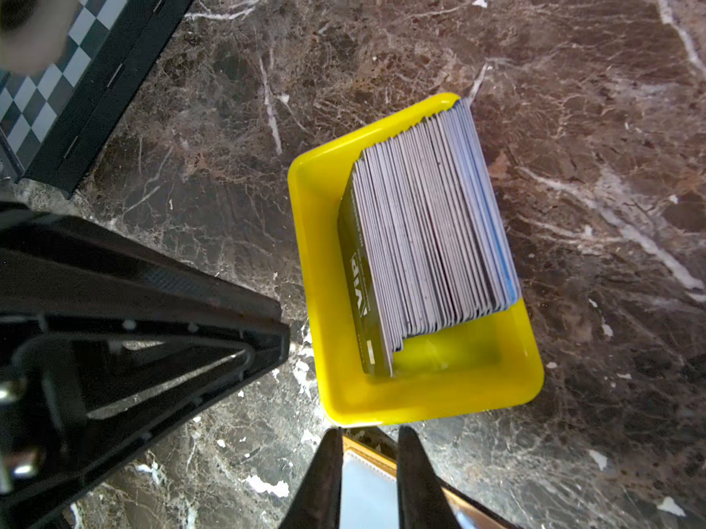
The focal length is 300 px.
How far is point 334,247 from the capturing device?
0.18 metres

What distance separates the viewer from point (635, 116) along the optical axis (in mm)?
144

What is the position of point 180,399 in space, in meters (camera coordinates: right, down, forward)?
(-0.054, 0.040, 0.094)

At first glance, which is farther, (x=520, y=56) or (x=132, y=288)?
(x=520, y=56)

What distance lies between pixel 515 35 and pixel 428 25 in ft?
0.18

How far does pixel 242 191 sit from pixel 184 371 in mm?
146

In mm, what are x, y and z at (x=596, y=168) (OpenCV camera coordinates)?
(125, -46, 147)

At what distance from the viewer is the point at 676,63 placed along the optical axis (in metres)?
0.14

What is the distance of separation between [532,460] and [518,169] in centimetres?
14.0

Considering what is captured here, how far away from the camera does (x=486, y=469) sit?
0.469 ft

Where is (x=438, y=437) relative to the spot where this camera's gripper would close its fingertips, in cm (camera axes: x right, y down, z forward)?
(4.2, 3.3, 6.1)

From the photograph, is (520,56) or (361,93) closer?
(520,56)

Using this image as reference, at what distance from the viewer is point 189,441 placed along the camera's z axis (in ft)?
0.70

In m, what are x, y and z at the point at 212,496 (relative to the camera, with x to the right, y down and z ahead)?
(-0.094, 0.146, 0.200)

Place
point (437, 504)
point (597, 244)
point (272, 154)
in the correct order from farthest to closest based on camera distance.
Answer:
1. point (272, 154)
2. point (597, 244)
3. point (437, 504)

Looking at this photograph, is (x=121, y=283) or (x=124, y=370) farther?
(x=124, y=370)

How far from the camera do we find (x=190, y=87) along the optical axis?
27.5cm

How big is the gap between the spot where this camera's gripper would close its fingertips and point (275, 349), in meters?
0.04

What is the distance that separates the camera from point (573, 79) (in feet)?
0.52

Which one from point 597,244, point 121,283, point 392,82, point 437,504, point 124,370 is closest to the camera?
point 437,504

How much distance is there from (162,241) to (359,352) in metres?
0.20

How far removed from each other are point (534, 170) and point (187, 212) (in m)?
0.25

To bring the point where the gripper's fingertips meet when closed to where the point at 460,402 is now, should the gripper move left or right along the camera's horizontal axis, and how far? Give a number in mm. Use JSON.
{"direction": "right", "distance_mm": 40}

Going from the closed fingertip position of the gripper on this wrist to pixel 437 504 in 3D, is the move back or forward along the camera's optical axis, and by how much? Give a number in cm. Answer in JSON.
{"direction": "back", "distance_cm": 3.3}

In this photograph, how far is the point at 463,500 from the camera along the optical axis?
14.4cm

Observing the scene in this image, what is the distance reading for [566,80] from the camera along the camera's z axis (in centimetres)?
15.9

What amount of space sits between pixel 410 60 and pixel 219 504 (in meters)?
0.30
